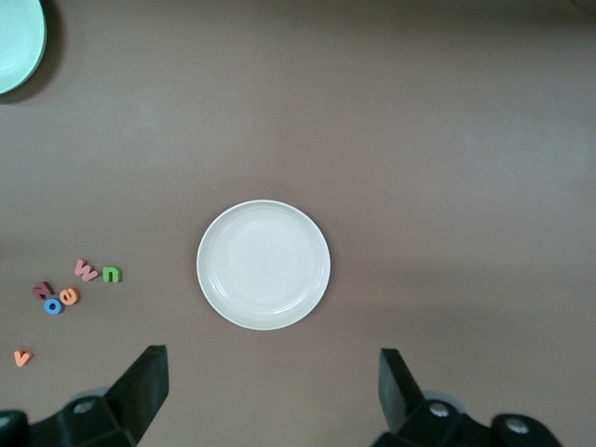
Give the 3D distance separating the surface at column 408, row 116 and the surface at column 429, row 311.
12.1 inches.
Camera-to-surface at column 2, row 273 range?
22.0 inches.
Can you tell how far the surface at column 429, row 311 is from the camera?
22.6 inches.
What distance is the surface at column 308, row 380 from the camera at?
23.1 inches.
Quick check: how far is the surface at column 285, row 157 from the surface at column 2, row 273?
18.8 inches.
